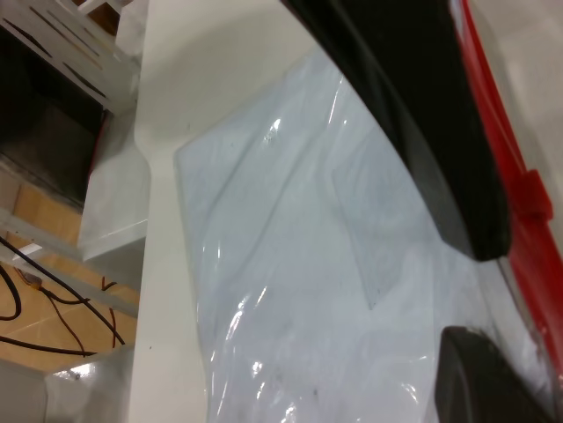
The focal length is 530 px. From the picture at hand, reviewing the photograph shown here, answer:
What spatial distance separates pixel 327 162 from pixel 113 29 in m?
1.136

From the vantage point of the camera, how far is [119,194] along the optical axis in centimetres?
95.2

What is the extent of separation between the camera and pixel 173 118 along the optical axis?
1.408 feet

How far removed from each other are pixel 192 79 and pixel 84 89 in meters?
0.667

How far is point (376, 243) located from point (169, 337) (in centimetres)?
14.3

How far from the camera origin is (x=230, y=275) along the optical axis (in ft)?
1.044

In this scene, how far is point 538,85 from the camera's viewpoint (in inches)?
10.18

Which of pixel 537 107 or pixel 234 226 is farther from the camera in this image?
pixel 234 226

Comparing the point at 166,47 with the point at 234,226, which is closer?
the point at 234,226

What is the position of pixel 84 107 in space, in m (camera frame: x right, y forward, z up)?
(-0.381, 1.069, 0.213)

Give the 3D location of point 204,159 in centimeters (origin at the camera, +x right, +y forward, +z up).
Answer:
(-5.2, 38.2, 4.0)

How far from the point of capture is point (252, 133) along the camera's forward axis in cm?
36.4

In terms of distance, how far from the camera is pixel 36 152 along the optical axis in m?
1.010

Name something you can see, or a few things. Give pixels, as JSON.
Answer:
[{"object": "red zipper", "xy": [502, 158]}]

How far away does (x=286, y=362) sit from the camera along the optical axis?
0.886ft

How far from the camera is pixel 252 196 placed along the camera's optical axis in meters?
0.337

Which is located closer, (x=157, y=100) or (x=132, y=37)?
(x=157, y=100)

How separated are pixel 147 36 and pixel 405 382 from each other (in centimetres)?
41.4
